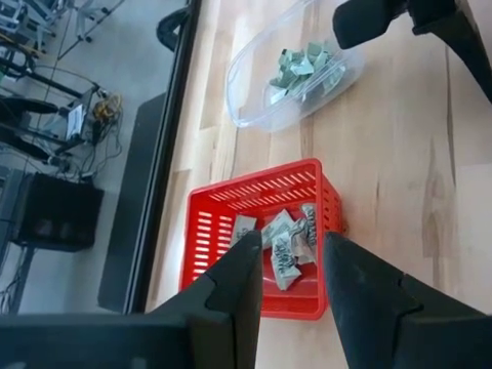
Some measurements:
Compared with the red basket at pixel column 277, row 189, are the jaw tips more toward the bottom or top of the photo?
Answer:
The jaw tips are nearer the bottom of the photo than the red basket at pixel column 277, row 189.
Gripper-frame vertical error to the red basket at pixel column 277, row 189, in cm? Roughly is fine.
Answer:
Move 5cm down.
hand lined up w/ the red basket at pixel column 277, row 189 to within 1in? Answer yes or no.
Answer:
no
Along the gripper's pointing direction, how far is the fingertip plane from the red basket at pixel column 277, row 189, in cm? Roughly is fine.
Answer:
18cm ahead.
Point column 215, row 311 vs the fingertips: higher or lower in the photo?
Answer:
In the photo, point column 215, row 311 appears lower than the fingertips.
